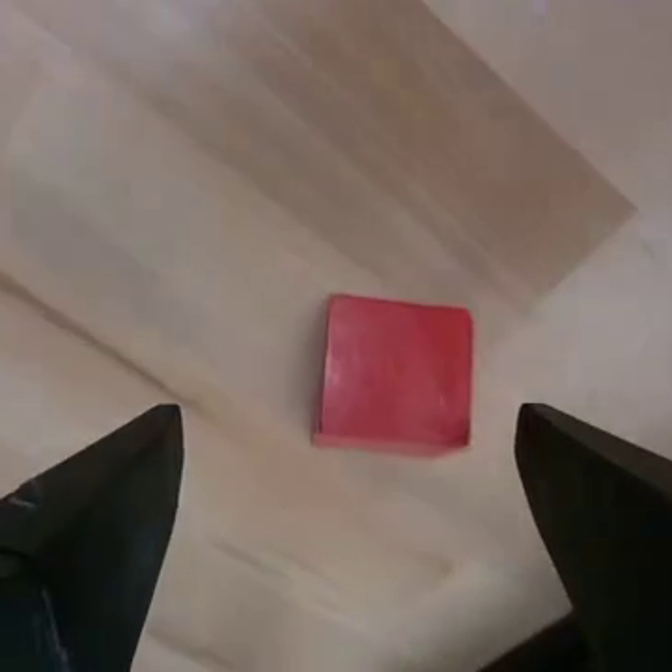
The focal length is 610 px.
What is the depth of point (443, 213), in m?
0.121
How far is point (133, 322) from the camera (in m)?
0.137
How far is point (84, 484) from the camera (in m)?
0.072
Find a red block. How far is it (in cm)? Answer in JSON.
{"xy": [398, 344], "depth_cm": 12.2}
